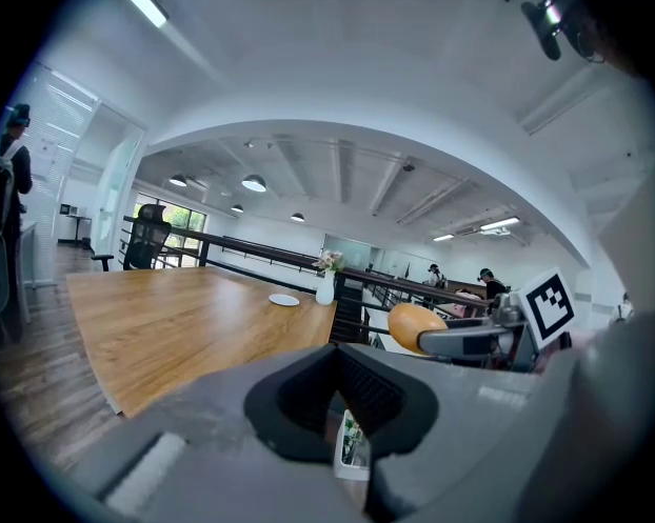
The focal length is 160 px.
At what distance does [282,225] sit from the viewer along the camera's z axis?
6.266 meters

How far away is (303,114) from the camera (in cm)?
111.9

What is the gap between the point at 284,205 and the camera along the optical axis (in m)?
6.315

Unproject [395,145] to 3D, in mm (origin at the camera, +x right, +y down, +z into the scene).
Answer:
(604, -1039, 1167)

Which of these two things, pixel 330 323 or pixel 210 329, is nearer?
pixel 210 329

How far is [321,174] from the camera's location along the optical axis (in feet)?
14.968

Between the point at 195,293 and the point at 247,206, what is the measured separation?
6.983 metres

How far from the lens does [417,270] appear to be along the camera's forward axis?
19.402 ft

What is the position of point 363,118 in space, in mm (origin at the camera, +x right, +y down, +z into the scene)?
(308, -1235, 1072)

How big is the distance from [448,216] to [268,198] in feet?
22.872

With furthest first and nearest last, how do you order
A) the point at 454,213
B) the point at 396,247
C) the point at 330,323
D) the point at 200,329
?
the point at 396,247 > the point at 454,213 > the point at 330,323 > the point at 200,329

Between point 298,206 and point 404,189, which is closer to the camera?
point 404,189

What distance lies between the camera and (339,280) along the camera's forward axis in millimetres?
1158

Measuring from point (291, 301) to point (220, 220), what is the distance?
7512mm

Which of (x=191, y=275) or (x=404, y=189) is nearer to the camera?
(x=191, y=275)

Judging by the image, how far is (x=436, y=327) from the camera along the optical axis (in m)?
0.166

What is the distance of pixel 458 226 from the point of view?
14.546 ft

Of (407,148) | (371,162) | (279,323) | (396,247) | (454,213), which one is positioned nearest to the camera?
(279,323)

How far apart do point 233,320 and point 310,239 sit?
5.823 m

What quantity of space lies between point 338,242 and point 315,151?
11.677 feet

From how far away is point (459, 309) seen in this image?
136.2 cm

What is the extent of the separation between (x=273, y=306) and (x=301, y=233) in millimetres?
5739

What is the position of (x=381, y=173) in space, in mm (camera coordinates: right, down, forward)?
(1447, -2377, 3803)
